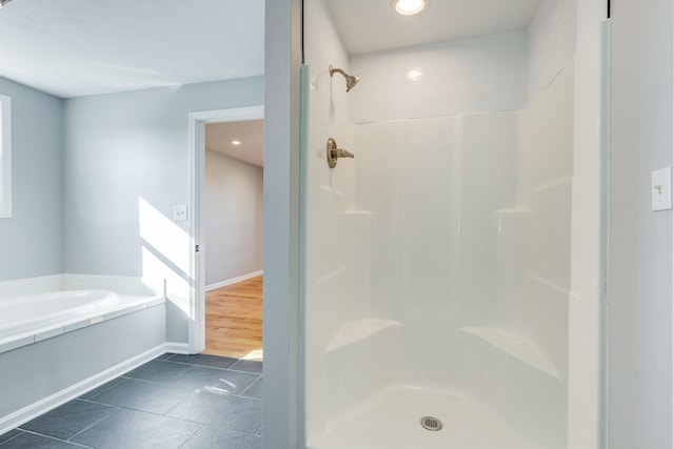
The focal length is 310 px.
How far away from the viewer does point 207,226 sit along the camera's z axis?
200 inches

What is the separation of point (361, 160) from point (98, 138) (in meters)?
2.55

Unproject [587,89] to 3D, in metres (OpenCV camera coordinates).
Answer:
(0.86, -0.46, 1.07)

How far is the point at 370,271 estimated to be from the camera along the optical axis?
1.95 metres

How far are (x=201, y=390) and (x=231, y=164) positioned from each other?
437 cm

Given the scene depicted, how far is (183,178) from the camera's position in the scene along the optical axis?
266cm

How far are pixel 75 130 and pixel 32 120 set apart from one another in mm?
292

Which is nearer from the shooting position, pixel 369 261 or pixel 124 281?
pixel 369 261

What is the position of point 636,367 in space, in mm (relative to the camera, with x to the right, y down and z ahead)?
(800, 383, 834)

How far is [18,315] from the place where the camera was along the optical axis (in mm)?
2420

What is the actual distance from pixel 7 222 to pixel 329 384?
303cm

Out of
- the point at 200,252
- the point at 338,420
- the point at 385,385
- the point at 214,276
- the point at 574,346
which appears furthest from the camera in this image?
the point at 214,276

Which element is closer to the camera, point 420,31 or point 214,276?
point 420,31

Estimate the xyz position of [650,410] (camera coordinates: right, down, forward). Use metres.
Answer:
(0.78, 0.47, 0.78)

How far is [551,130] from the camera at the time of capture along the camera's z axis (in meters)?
1.39

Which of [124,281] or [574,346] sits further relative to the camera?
[124,281]

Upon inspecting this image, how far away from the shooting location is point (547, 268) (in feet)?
4.57

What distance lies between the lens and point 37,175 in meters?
2.78

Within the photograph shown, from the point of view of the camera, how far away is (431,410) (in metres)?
1.60

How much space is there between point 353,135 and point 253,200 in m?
4.89

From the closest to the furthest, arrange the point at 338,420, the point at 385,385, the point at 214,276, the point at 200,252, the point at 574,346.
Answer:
the point at 574,346
the point at 338,420
the point at 385,385
the point at 200,252
the point at 214,276

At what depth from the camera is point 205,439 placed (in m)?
1.56

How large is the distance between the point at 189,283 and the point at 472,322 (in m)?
2.20
